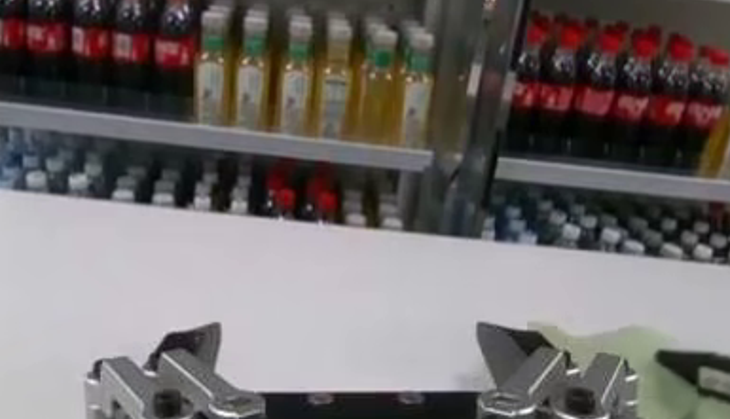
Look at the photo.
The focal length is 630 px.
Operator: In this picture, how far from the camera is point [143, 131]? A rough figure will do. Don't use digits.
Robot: One hundred five centimetres
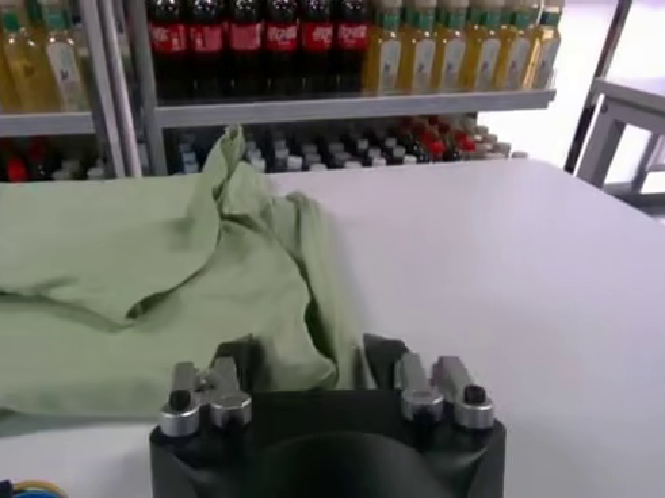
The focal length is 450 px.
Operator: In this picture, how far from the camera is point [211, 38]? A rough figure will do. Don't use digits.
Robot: Eighty-three centimetres
